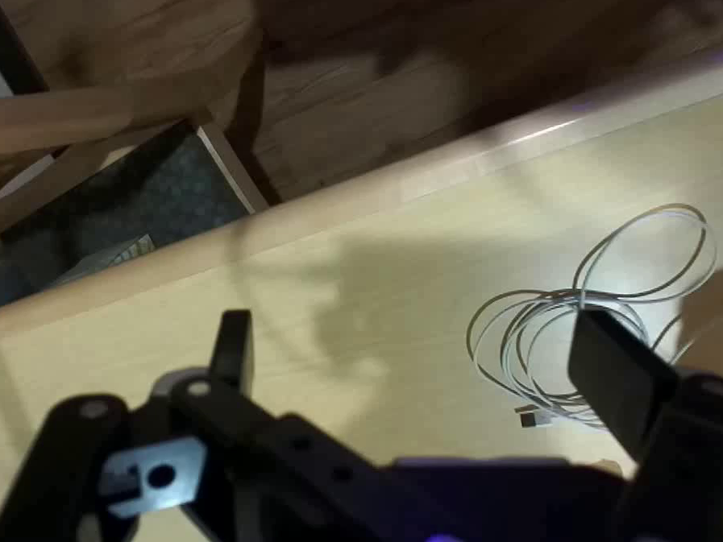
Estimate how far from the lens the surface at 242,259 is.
about 502 mm
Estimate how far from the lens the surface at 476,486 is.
about 94 mm
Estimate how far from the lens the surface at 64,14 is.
about 1247 mm
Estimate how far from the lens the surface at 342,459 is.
about 88 mm
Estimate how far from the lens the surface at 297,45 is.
about 1221 mm
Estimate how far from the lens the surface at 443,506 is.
about 79 mm
